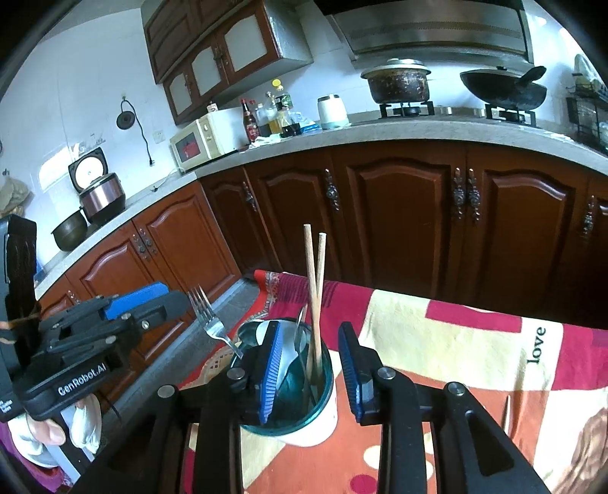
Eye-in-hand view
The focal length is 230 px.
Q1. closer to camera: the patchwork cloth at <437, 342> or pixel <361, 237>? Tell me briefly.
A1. Should be the patchwork cloth at <437, 342>.

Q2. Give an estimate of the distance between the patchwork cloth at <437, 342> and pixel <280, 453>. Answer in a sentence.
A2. The distance is about 269 millimeters.

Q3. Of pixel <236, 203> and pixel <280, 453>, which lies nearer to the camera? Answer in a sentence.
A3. The nearer one is pixel <280, 453>.

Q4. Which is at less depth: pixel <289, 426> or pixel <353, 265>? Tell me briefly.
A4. Should be pixel <289, 426>.

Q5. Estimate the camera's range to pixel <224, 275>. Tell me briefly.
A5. Roughly 1365 millimeters from the viewpoint.

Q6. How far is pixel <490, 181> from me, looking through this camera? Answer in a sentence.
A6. It's 428 millimeters away.

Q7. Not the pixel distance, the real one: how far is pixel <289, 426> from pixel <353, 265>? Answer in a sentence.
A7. It's about 759 millimeters.

